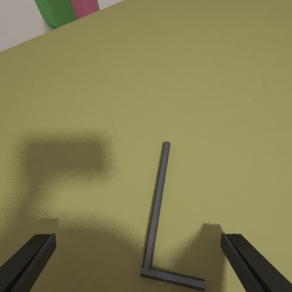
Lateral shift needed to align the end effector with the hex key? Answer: right 0.6 centimetres
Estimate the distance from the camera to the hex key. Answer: 9.5 centimetres
